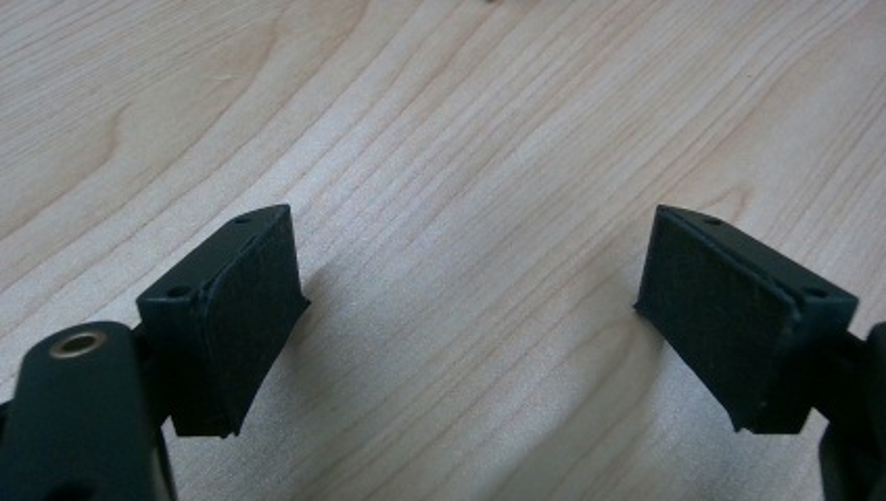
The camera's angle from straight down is 23 degrees.
